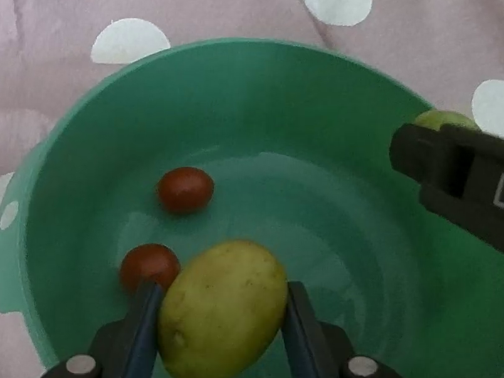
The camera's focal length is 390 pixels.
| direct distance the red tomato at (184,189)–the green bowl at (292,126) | 75 mm |
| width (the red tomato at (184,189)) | 30 mm |
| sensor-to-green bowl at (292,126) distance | 222 mm |
